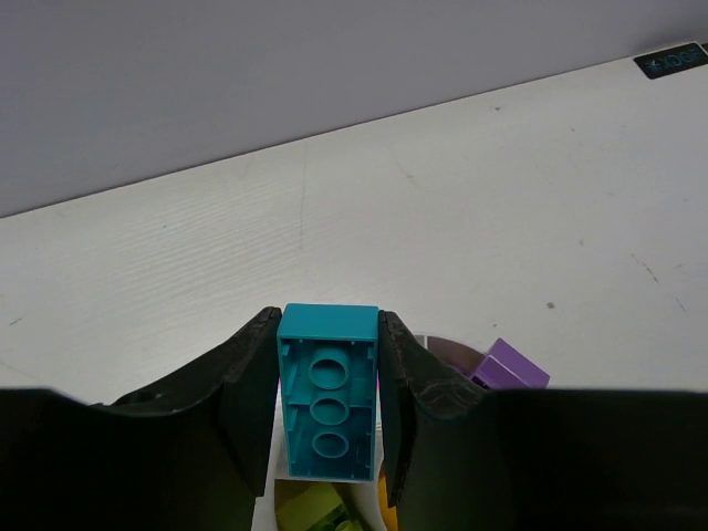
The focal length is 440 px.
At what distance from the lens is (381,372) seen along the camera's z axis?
0.124 metres

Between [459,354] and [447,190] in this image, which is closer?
[459,354]

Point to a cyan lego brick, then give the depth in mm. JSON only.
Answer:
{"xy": [329, 394], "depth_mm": 139}

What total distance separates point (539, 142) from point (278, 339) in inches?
15.40

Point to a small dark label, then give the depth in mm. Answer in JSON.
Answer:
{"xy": [672, 61], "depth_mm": 506}

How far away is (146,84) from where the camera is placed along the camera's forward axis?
0.898 ft

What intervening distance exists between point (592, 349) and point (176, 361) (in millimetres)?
322

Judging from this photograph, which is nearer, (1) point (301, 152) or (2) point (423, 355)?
(2) point (423, 355)

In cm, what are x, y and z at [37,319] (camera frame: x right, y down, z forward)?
(-21.3, 3.4, 29.6)

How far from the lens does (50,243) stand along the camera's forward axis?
316mm

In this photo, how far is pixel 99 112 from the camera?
0.909 feet

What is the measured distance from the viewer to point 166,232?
0.333m

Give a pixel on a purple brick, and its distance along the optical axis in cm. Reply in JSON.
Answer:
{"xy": [508, 366], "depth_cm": 21.8}

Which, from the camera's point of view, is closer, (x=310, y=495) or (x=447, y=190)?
(x=310, y=495)

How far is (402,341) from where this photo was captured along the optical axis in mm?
111

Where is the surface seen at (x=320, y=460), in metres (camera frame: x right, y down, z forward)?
(-0.009, 0.068, 0.154)

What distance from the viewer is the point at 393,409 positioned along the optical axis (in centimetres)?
9.4

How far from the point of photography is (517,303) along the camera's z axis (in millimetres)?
356

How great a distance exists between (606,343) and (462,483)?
1.201ft

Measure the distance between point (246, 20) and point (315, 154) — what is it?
13.3 cm
